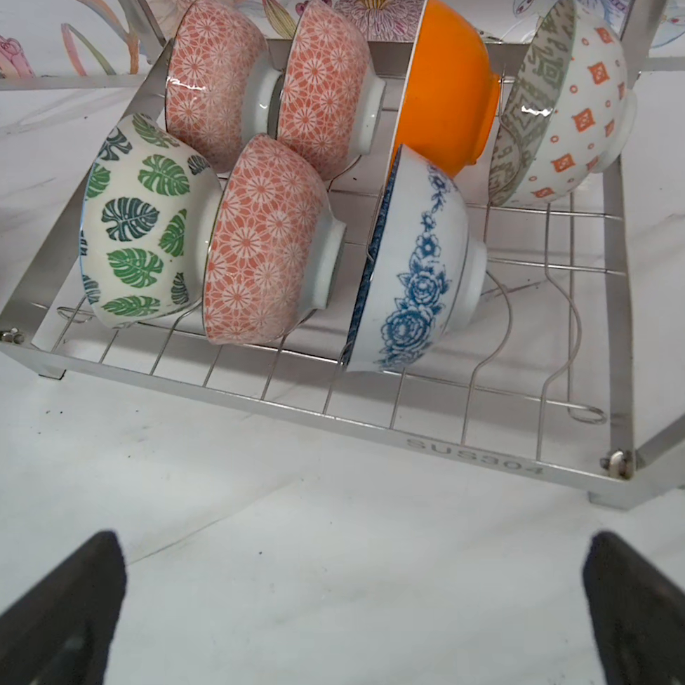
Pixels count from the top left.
What is the two-direction offset between the gripper axis and the orange bowl @ (x=448, y=107)? 53 millimeters to the right, then 57 millimeters up
Which way should the end effector shift to line up with the blue-and-white bowl @ (x=420, y=283), left or right? right
How far ahead along the tool axis is the blue-and-white bowl @ (x=420, y=283) from the TCP? 124 millimeters
